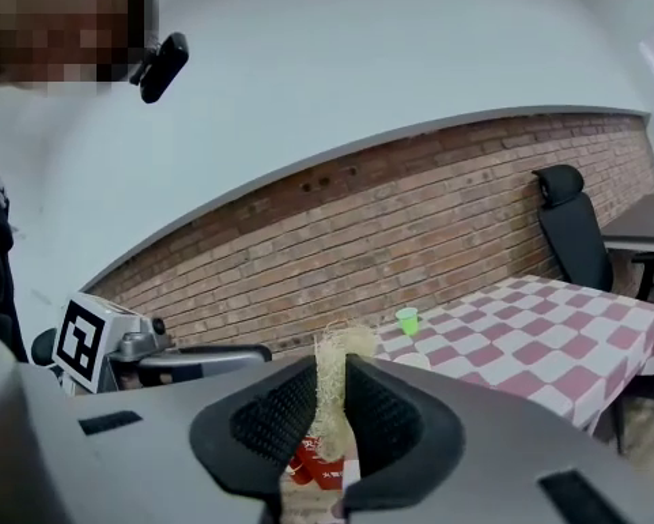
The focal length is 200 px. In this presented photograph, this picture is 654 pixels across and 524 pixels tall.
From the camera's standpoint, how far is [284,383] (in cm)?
8.1

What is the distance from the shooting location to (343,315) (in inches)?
33.13

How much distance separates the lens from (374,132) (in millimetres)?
624

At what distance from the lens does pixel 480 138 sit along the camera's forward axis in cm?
69.4

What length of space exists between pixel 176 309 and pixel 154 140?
85.5 centimetres

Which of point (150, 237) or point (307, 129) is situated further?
point (150, 237)

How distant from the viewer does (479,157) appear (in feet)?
2.314

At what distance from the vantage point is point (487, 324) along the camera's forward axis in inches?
20.87

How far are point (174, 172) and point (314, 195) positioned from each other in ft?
2.003

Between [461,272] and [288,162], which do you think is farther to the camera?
[461,272]

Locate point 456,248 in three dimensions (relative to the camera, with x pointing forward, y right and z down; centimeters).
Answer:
(75.8, 53.0, -5.3)

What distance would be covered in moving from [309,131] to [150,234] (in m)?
0.834

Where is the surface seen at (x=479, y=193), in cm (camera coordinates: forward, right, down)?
(72.3, 64.5, -28.4)

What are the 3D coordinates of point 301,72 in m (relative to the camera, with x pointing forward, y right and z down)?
(0.605, -0.101, -0.717)

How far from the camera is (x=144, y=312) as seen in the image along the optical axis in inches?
39.86

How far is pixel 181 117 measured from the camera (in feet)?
2.150

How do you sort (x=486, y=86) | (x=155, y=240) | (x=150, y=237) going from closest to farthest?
1. (x=486, y=86)
2. (x=150, y=237)
3. (x=155, y=240)

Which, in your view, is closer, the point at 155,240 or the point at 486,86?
the point at 486,86

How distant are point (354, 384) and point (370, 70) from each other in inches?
36.97

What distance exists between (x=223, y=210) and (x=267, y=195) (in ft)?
0.745

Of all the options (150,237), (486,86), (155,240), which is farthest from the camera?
(155,240)

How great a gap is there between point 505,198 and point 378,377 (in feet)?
3.401

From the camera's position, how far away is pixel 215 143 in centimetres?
67.3
